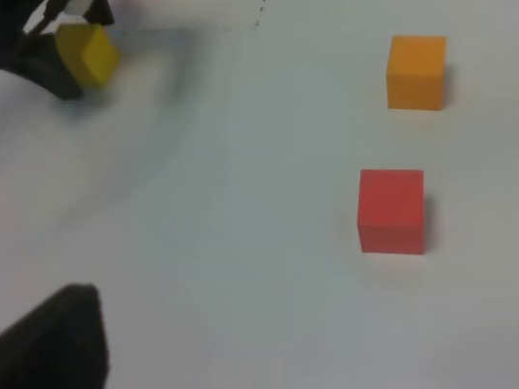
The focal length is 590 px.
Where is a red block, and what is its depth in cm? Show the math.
Location: (389, 218)
Edges: (390, 171), (390, 252)
Span in pixels = 252 - 171 = 81 px
Actual span: about 5.3 cm
Depth = focal length * actual span / span in pixels = 590 * 5.3 / 81 = 38.6 cm
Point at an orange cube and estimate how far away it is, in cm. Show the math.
Location: (416, 67)
Edges: (414, 108), (417, 36)
Span in pixels = sqrt((417 - 414)^2 + (108 - 36)^2) = 72 px
Actual span: about 5.4 cm
Depth = focal length * actual span / span in pixels = 590 * 5.4 / 72 = 44.2 cm
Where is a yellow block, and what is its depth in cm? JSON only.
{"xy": [90, 57], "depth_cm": 50.6}
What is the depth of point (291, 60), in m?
0.51
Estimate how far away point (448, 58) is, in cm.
48.7
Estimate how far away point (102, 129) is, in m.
0.50
